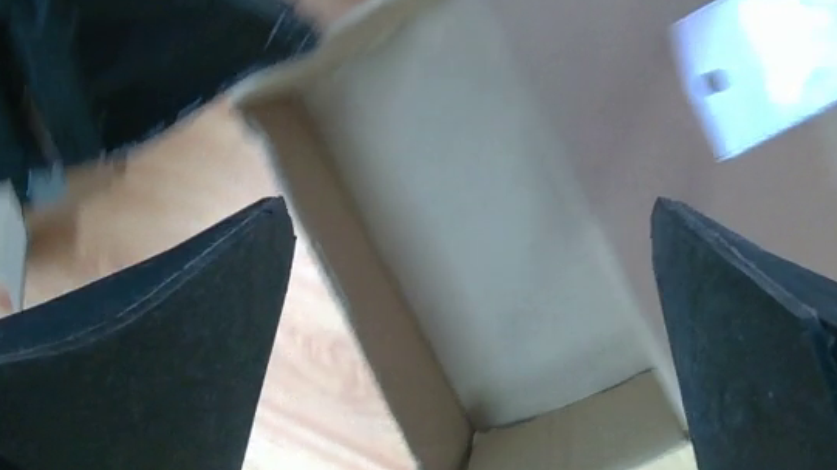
In the photo, the white label at [785, 51] is found to the right of the gripper.
Along the gripper's pointing direction, the small cardboard box at [480, 129] lies ahead of the fingertips by 3.7 inches.
Counting only the direction the gripper points, the white label at [785, 51] is ahead of the jaw tips by 3.7 inches.
Centering the tool tip on the small cardboard box at [480, 129] calls for a sideways translation of 0.4 inches right.
